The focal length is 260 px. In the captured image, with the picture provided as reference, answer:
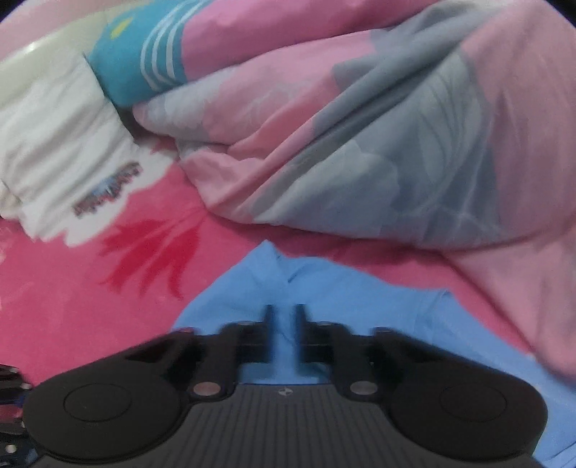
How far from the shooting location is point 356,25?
18.7cm

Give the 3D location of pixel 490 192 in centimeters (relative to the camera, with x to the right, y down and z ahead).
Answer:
(11.9, -3.2, 12.2)

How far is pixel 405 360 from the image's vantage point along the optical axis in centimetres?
6.8

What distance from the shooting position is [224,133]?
0.226 meters

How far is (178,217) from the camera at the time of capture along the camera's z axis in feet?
0.821

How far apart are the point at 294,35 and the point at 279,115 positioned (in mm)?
116

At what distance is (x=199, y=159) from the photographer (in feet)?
0.811

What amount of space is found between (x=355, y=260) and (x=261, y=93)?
147 mm

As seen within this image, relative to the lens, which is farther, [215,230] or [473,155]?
[215,230]

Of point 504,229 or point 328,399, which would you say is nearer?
point 328,399

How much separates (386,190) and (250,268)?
9.2 centimetres

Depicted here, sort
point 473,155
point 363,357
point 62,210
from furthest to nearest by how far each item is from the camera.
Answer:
1. point 62,210
2. point 473,155
3. point 363,357

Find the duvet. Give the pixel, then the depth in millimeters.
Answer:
(360, 144), 138 millimeters

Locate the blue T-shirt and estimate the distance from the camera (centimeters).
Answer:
[324, 288], 15.2 centimeters

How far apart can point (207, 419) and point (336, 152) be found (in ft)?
0.465

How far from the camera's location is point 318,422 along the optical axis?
49 mm

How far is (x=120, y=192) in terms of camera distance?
0.303 meters

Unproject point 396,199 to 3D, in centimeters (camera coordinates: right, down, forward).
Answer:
(6.4, -2.8, 14.7)

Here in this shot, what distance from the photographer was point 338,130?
14.4cm
